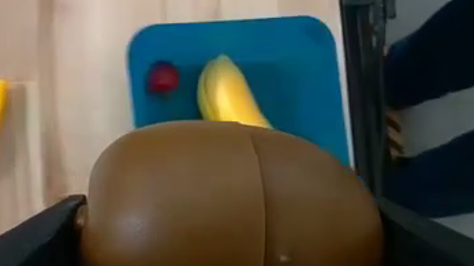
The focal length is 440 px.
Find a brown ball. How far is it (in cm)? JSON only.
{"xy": [232, 238], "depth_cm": 7.9}
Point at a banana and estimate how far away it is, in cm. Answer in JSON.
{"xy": [226, 101], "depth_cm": 29.1}
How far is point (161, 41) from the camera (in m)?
0.269
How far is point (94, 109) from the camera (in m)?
0.310
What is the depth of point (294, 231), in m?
0.081
